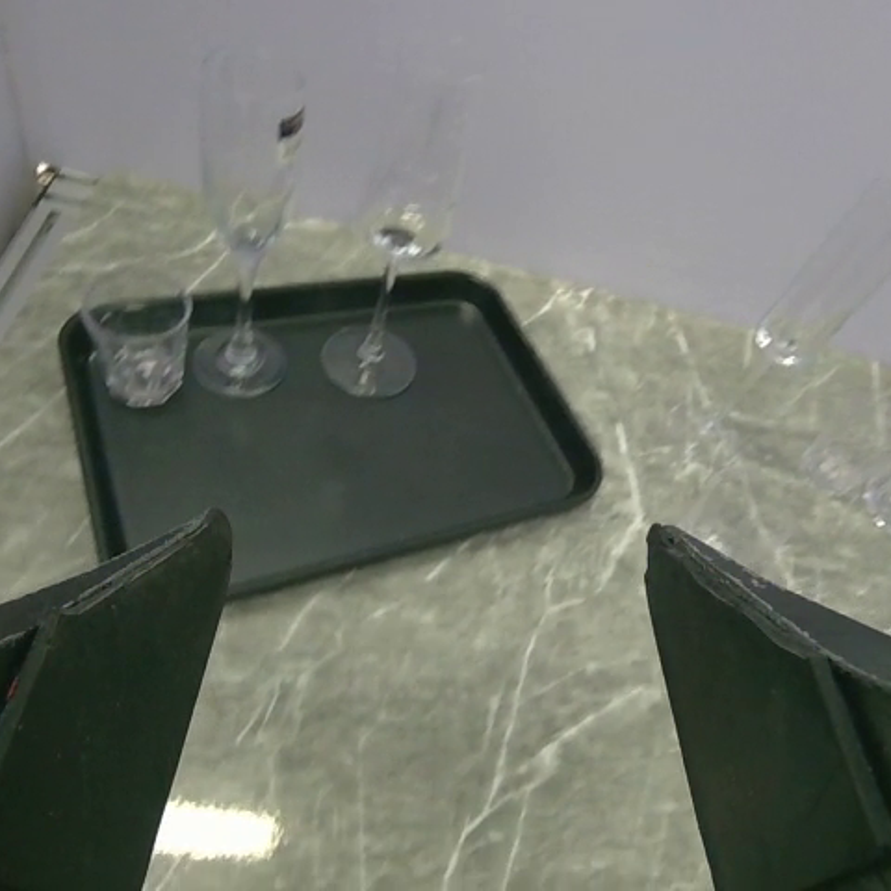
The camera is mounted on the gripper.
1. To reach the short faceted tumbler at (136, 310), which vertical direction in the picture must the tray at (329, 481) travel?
up
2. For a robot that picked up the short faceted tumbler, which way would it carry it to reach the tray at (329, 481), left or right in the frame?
right
